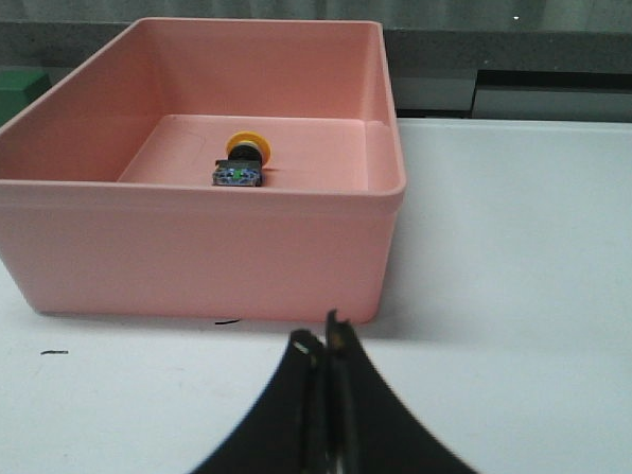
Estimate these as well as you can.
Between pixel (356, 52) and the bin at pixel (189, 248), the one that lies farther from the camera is pixel (356, 52).
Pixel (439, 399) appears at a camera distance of twenty-eight centimetres.
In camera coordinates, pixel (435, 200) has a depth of forty-four centimetres.
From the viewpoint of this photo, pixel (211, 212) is twenty-seven centimetres away.
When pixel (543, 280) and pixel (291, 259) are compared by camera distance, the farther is pixel (543, 280).
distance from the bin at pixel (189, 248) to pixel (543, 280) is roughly twenty-four centimetres
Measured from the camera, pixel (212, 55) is fifty-three centimetres away.
